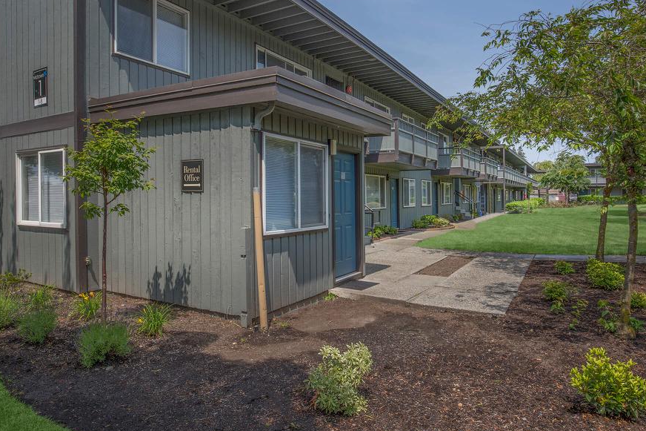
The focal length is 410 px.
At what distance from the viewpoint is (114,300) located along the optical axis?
702cm

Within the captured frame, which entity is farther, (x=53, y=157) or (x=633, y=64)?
(x=53, y=157)

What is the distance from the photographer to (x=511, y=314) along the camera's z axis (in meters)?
6.05

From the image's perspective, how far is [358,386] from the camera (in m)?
3.80

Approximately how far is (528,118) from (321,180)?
3.56m

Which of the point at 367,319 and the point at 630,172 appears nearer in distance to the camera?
the point at 630,172

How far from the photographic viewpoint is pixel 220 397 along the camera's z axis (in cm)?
383

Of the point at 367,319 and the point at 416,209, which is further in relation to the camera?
the point at 416,209

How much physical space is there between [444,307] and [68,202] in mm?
6559

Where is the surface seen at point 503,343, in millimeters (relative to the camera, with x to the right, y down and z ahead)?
(2194, 1539, 4853)

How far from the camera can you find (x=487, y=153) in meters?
31.2

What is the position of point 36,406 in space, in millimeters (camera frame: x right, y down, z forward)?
(-2396, 1610, 3763)

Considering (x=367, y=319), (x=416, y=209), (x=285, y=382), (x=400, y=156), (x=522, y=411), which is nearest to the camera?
(x=522, y=411)

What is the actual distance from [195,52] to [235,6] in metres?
1.47

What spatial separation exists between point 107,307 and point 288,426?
181 inches

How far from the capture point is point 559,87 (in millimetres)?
4401

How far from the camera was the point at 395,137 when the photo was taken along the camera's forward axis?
539 inches

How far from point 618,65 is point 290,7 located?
279 inches

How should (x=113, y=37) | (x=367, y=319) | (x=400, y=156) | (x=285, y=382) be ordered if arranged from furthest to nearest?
(x=400, y=156)
(x=113, y=37)
(x=367, y=319)
(x=285, y=382)

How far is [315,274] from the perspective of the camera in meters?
7.09

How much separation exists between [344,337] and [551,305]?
3.50 meters

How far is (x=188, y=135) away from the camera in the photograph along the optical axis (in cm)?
623

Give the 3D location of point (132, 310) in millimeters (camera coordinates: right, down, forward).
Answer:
(-2803, 1403, 6453)
